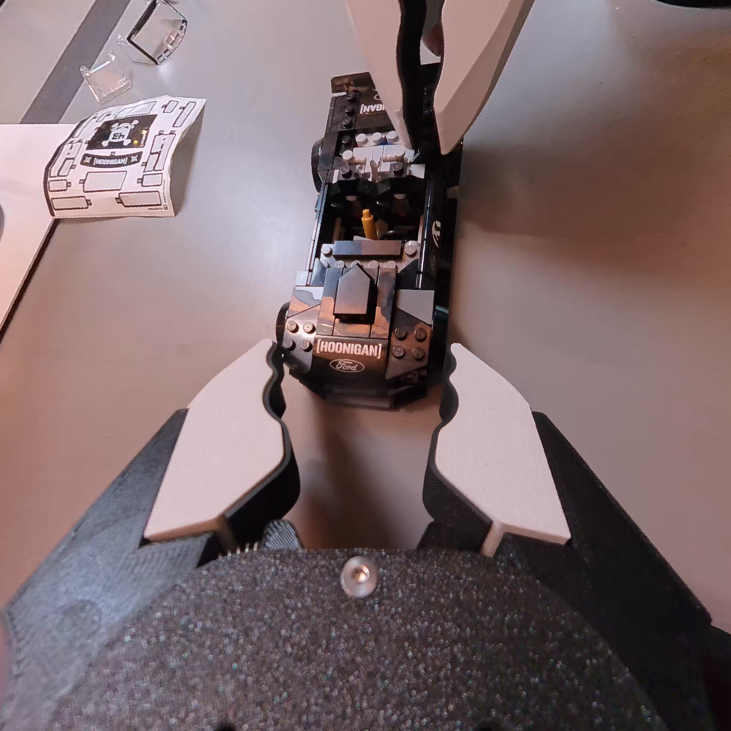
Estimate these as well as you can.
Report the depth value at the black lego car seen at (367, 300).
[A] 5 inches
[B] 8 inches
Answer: A
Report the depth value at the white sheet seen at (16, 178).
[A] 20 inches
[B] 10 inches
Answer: B
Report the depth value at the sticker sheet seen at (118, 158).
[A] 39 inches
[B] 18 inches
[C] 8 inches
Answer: C
